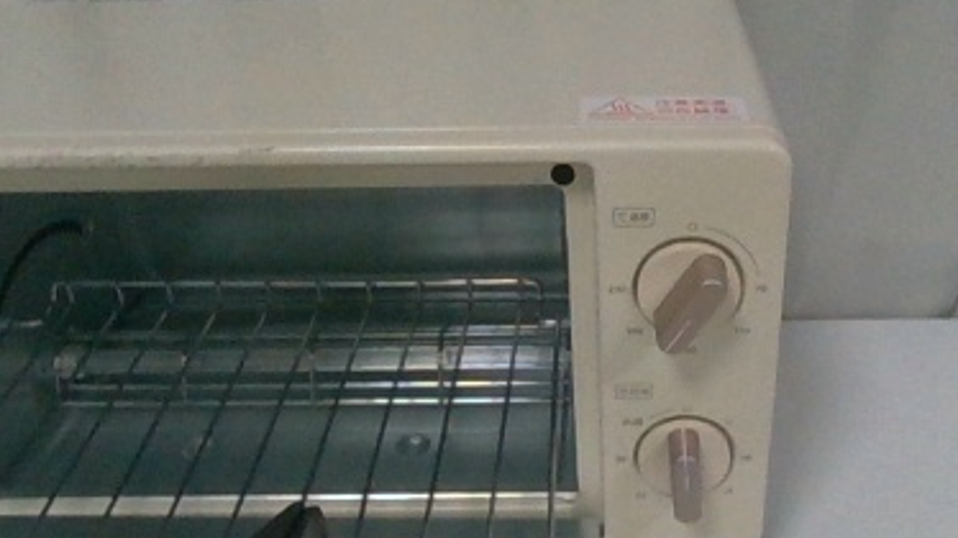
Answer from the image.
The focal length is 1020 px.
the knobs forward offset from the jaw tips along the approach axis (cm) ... 21.0
